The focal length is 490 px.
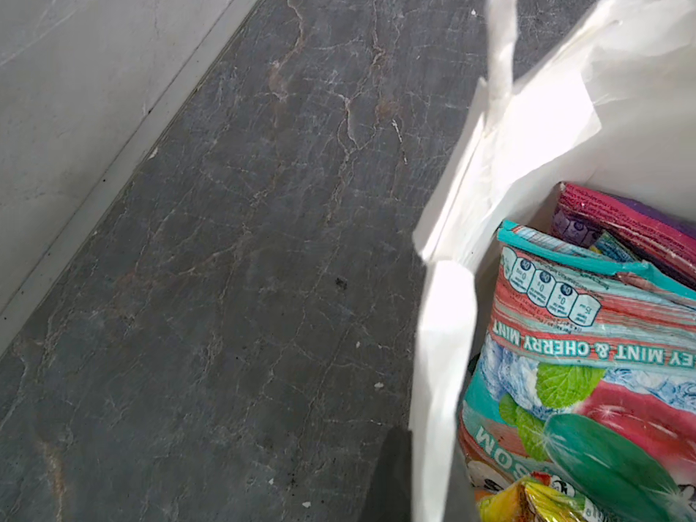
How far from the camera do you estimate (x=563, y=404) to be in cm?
17.3

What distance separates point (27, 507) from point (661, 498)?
0.348 meters

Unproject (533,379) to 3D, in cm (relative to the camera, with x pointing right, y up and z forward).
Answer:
(6.6, -3.8, 17.4)

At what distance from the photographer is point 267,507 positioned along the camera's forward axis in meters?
0.322

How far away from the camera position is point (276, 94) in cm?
37.6

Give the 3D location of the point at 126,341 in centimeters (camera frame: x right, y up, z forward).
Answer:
(-14.1, -4.5, 35.8)

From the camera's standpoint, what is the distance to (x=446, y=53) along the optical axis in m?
0.359

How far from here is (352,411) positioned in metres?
0.323

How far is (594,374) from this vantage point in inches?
6.43

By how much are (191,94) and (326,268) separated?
0.170 metres

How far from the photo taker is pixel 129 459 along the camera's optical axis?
1.124ft

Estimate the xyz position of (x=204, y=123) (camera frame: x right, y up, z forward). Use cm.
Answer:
(-10.6, 9.9, 38.0)

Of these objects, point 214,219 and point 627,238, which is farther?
point 214,219

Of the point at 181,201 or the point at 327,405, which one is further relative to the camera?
the point at 181,201

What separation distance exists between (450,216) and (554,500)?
0.416 ft

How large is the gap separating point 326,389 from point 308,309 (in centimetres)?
4.8

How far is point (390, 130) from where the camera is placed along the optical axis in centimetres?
35.4

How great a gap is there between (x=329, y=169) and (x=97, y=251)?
0.550 feet

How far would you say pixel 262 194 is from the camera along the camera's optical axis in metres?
0.362

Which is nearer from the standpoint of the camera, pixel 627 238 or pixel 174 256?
pixel 627 238

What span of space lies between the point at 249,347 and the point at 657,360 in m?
0.249

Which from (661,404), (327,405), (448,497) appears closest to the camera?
(448,497)

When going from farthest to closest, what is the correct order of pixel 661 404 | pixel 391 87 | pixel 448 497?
pixel 391 87 → pixel 661 404 → pixel 448 497
